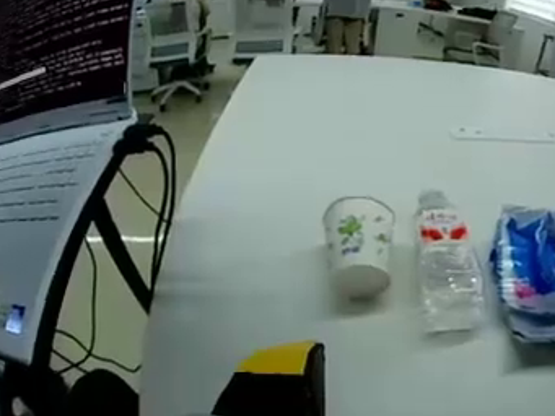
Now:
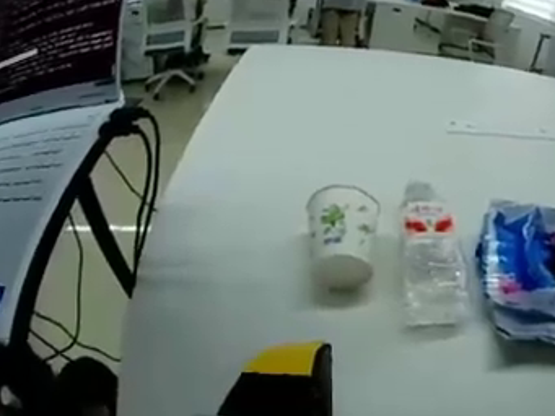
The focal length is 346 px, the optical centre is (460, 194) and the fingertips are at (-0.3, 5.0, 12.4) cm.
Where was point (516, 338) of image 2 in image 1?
[532, 341]
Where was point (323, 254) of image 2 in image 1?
[341, 264]
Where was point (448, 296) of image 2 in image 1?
[464, 302]
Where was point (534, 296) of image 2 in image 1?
[548, 299]
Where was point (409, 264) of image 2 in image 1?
[425, 271]
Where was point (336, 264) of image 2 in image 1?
[354, 273]
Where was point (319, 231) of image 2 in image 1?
[337, 242]
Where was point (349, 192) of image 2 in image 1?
[365, 203]
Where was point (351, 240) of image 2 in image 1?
[369, 250]
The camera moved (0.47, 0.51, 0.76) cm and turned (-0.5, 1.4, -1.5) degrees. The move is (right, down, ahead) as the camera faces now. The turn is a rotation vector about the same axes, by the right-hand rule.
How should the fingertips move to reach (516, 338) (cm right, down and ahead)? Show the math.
Same point in image 1: (532, 341)
Lens distortion: too large to triangulate
Estimated depth ≈ 27.5 cm
Right of the camera ≈ 4.8 cm
Down from the camera ≈ 12.4 cm
From the fingertips = (right, down, depth) − fingertips = (4.8, 12.4, 27.5) − (-0.3, 5.0, 12.4) = (5.1, 7.4, 15.1) cm
Between the fingers? no
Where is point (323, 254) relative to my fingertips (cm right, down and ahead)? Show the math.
Same point in image 1: (341, 264)
Lens distortion: small
Corrected for the turn = (341, 264) rotated by (0.5, -1.4, 1.5) degrees = (330, 258)
Disparity in x = 330 − 323 = 7 px, too small to triangulate
Estimated depth ≈ 26.9 cm
Right of the camera ≈ -11.4 cm
Down from the camera ≈ 5.0 cm
From the fingertips = (right, down, depth) − fingertips = (-11.4, 5.0, 26.9) − (-0.3, 5.0, 12.4) = (-11.1, 0.0, 14.5) cm
Between the fingers? no
